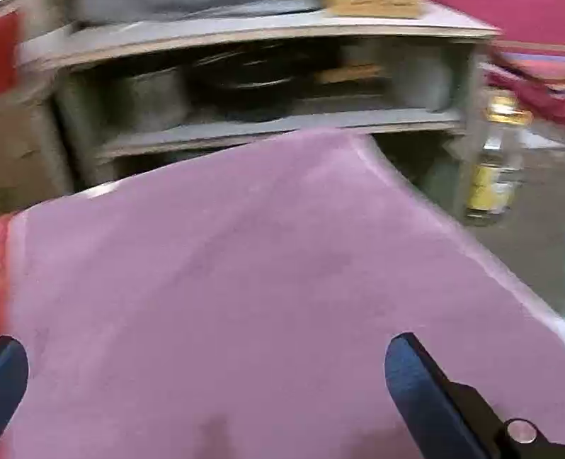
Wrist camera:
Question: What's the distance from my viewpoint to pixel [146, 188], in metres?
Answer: 0.368 metres

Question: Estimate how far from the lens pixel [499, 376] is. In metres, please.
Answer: 0.218 metres

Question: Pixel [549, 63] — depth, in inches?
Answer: 43.0 inches

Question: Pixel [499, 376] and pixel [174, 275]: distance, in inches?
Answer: 8.6 inches

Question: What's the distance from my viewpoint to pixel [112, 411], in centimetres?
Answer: 20.7 centimetres

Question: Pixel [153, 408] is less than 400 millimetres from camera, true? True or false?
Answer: True

